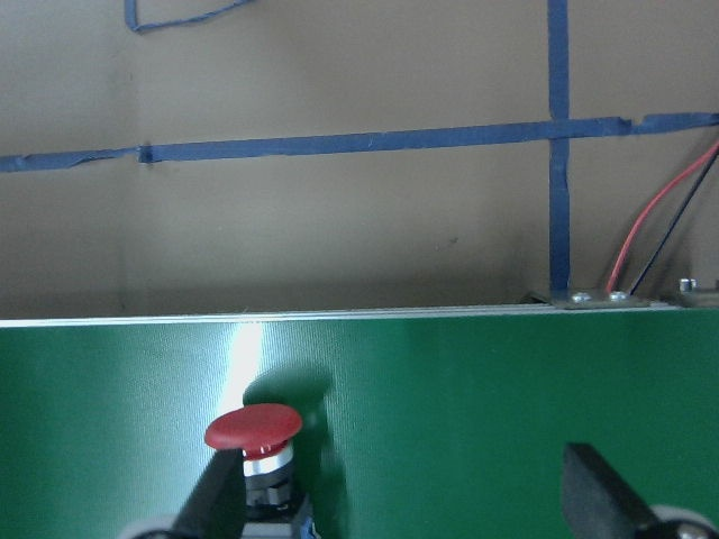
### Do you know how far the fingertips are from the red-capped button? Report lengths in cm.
8.0

